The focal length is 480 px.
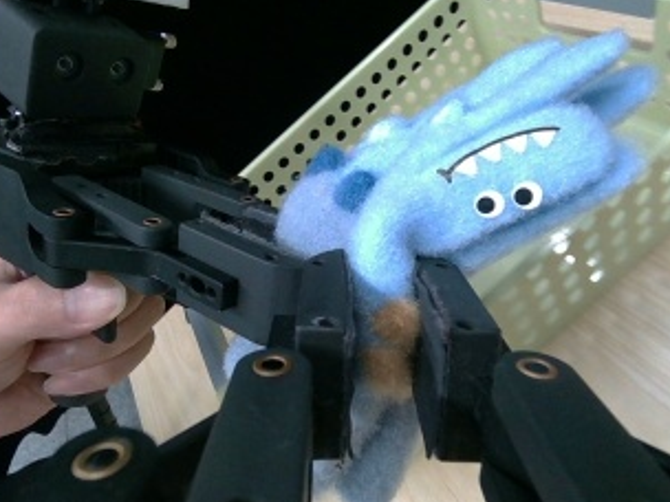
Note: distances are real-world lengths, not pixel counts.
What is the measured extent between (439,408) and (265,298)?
56 millimetres

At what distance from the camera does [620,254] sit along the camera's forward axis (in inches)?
9.23

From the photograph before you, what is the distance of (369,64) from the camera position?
335 mm

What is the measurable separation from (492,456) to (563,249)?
157mm

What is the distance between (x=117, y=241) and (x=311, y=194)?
54mm

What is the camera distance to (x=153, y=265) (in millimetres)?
126

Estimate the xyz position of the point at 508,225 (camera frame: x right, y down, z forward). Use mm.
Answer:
(33, -5, 93)

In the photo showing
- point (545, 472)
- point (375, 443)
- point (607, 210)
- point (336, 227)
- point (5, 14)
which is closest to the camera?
point (545, 472)

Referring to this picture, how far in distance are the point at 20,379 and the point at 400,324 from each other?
17.2cm

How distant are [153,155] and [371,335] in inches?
5.10

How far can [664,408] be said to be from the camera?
0.691ft

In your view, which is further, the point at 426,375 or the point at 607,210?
the point at 607,210

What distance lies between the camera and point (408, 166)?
0.10 m

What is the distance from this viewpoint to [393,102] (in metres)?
0.36

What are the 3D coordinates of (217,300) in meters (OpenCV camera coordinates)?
(-0.030, 0.012, 0.120)

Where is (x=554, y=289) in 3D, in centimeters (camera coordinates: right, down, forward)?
(10.0, 1.8, 21.9)

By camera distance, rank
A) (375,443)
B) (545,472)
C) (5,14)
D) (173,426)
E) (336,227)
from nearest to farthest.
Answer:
(545,472)
(375,443)
(336,227)
(5,14)
(173,426)

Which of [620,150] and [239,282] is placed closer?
[620,150]

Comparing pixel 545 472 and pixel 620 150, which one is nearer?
pixel 545 472

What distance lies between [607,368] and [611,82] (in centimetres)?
17.8

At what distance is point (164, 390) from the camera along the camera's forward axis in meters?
0.38

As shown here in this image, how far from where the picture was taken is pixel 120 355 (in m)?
0.20

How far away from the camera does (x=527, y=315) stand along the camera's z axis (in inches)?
8.69
